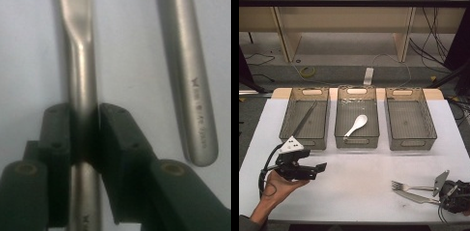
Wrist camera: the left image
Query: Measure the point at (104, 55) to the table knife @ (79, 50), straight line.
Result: roughly 11 millimeters
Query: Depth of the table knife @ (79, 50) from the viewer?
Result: I'd estimate 100 millimeters.
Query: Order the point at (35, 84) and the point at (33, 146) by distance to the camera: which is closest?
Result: That would be the point at (33, 146).
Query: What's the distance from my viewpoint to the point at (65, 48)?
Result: Depth: 100 millimeters.
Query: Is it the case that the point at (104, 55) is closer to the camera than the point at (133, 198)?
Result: No.
